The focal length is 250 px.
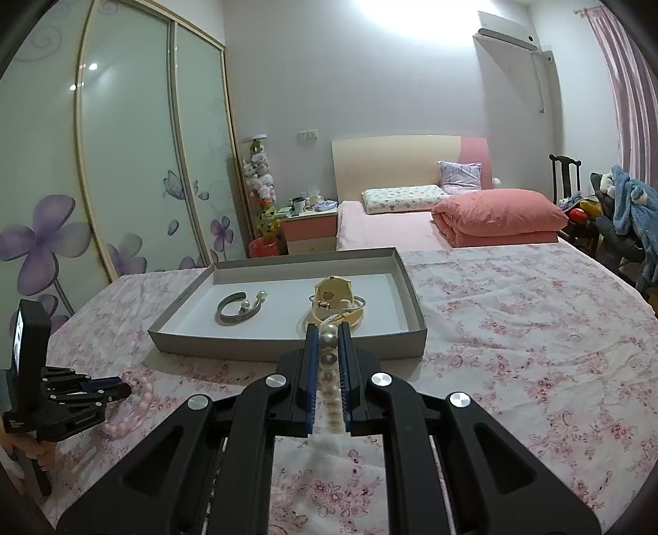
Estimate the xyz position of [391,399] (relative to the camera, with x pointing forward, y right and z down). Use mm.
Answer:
(68, 19, 40)

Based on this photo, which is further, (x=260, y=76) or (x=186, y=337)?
(x=260, y=76)

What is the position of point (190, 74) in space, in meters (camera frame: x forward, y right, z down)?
(1.266, -1.025, -1.427)

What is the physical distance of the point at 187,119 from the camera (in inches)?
52.91

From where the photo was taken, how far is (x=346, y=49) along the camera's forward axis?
5.469 feet

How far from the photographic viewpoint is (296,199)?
2186mm

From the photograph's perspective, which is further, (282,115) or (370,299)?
(282,115)

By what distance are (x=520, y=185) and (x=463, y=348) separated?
276.4 centimetres

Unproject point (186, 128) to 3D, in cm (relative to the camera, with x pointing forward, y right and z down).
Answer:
(134.7, -96.9, -94.3)

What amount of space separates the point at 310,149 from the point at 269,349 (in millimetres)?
2187

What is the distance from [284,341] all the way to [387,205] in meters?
1.693

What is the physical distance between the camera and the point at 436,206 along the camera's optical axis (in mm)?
1426

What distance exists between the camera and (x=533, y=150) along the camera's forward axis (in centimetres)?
184.1

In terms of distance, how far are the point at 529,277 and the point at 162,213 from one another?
1595 mm

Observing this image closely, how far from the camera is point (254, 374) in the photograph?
0.781 feet

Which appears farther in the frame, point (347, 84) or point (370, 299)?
point (347, 84)

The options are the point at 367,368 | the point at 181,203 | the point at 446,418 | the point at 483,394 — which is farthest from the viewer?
the point at 181,203

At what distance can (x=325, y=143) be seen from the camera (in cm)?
207.6

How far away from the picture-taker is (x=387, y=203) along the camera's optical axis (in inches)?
69.71

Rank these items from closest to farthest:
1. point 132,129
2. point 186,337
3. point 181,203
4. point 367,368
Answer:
point 367,368 < point 186,337 < point 132,129 < point 181,203

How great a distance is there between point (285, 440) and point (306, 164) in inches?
89.21

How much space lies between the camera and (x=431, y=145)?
193.2cm

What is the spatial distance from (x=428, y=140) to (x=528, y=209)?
1277mm
